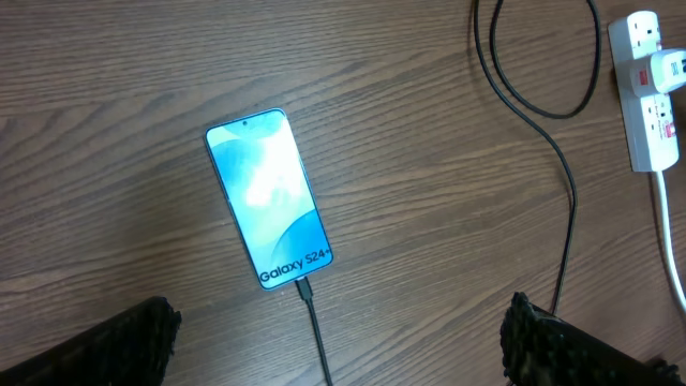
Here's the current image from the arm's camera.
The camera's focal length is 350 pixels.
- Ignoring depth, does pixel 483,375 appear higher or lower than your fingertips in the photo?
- Lower
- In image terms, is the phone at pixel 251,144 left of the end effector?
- Yes
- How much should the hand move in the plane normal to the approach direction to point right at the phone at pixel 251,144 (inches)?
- Left by 3.3 inches / down by 1.0 inches
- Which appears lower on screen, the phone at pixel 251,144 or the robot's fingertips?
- The robot's fingertips
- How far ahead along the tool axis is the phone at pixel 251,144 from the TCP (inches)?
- 9.1 inches
